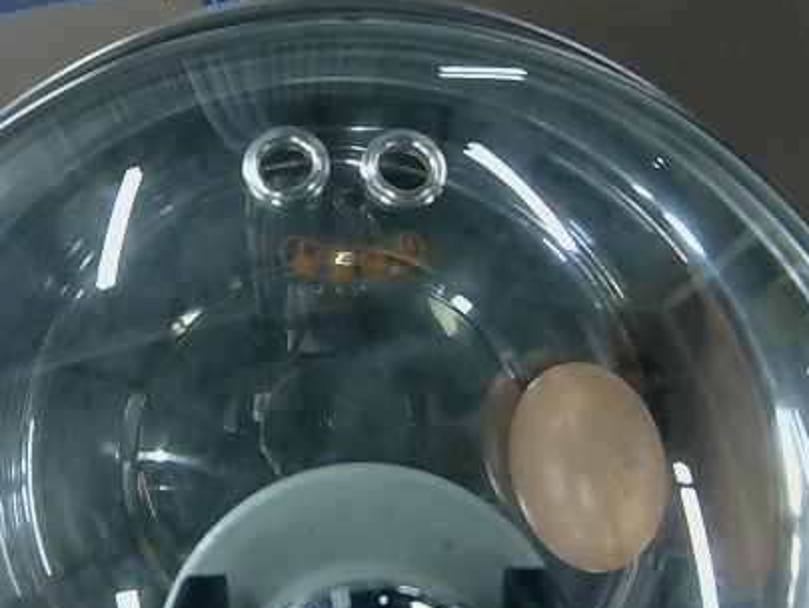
To get to the lid at x=308, y=231 in this view, which way must the egg at x=588, y=457 slide, left or right?
left
Which vertical direction in the image is the egg at x=588, y=457 from the lid at x=308, y=231? Answer up or down.
down
Is the egg at x=588, y=457 thinner than 87 millimeters across? (yes/no)
yes
